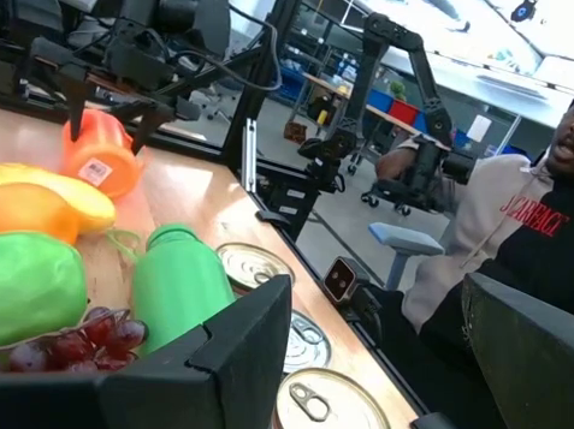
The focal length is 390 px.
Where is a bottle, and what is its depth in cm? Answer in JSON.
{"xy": [182, 287], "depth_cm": 27.3}
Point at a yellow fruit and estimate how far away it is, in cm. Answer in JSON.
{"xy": [88, 201], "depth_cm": 35.7}
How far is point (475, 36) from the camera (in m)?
4.54
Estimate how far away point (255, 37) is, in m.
0.70
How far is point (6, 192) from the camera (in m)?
0.29
